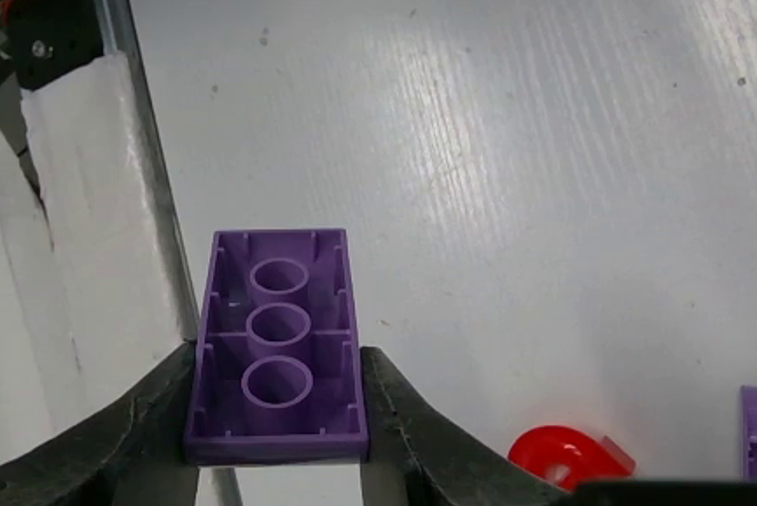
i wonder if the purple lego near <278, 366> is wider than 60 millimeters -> no
